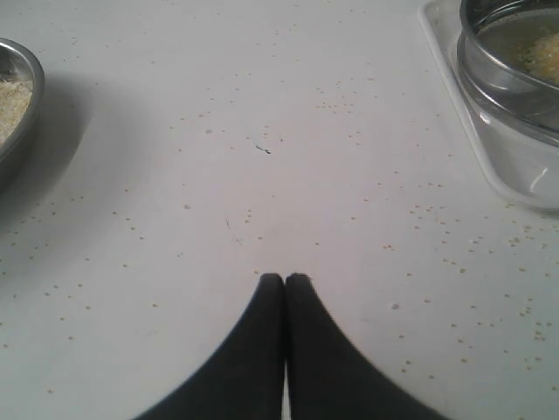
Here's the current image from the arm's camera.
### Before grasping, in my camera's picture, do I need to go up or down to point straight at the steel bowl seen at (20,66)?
up

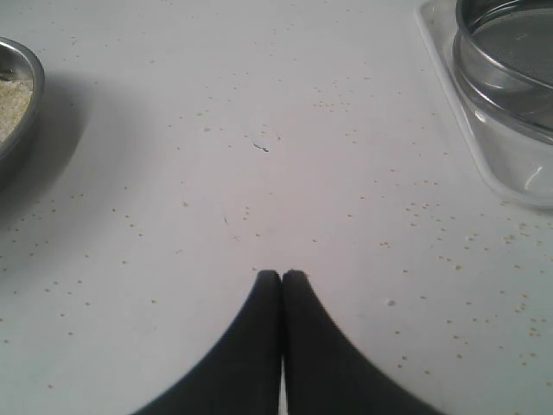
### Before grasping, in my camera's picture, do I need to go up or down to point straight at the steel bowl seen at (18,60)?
up

